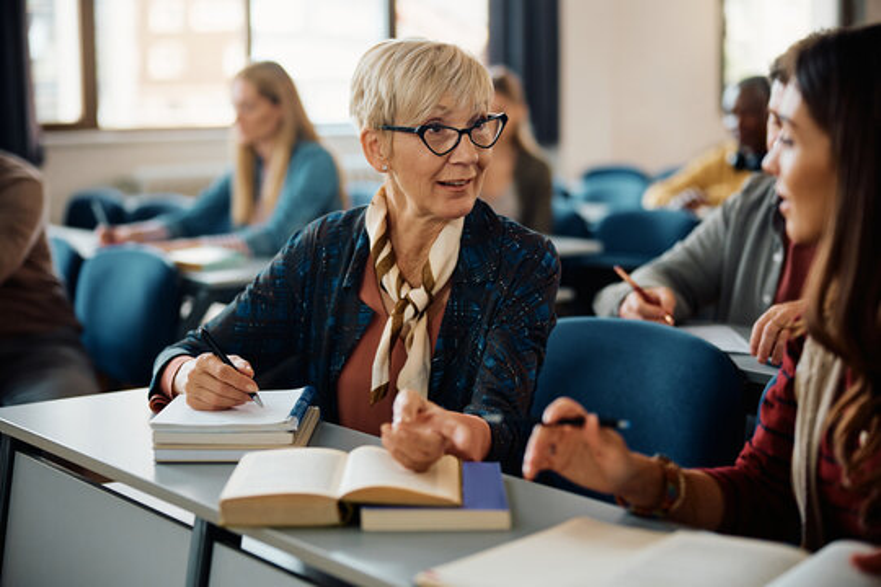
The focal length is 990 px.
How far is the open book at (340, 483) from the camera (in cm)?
115.1
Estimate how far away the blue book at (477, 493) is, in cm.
113.5
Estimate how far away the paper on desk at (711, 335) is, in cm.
214.1
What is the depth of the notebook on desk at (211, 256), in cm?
333.2
